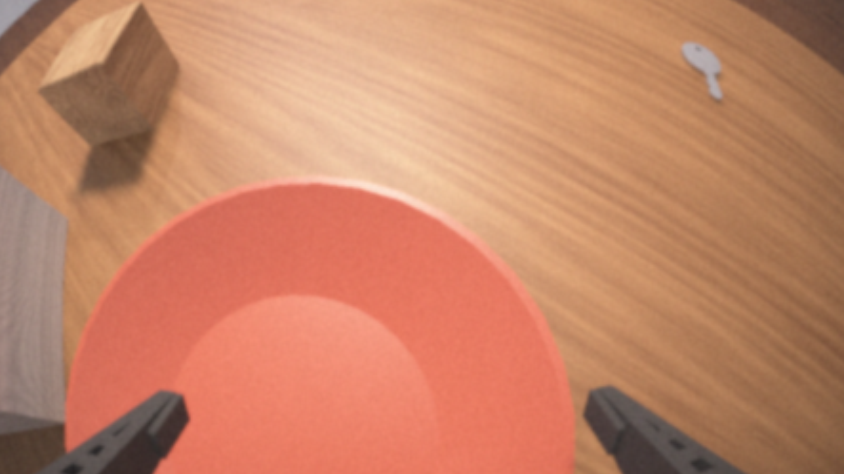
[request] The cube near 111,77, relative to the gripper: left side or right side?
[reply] That's left.
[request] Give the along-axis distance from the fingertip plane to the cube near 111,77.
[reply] 11.0 cm forward.
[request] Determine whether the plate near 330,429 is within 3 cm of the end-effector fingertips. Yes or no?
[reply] no
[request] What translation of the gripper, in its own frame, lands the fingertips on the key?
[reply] Shift 18.9 cm right, 11.3 cm up and 12.3 cm forward.
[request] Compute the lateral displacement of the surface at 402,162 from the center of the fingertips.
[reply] Approximately 0.7 cm right.
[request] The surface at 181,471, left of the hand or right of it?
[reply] Left!
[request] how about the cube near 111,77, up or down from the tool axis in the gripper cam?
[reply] Go up.
